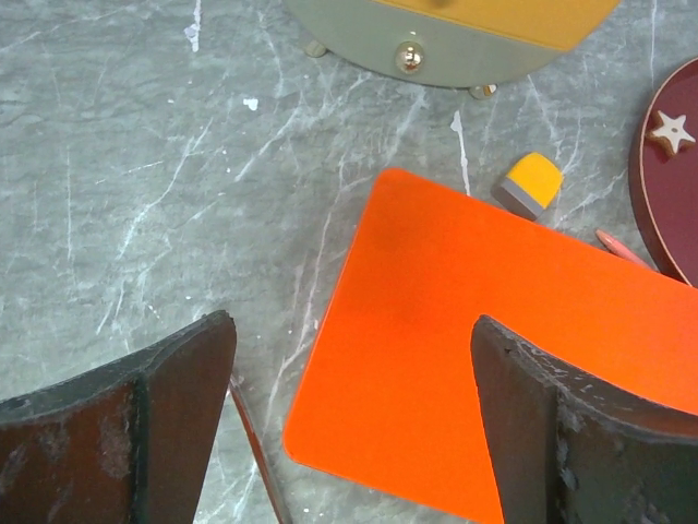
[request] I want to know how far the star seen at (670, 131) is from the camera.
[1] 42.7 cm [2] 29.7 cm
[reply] [1] 42.7 cm
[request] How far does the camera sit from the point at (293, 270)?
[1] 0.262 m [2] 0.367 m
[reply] [2] 0.367 m
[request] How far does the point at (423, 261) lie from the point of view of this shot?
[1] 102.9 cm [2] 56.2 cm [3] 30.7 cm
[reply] [3] 30.7 cm
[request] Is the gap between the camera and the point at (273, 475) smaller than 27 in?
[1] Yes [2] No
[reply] [1] Yes
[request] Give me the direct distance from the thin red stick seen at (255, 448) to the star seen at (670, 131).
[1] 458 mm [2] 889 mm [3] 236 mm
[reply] [1] 458 mm
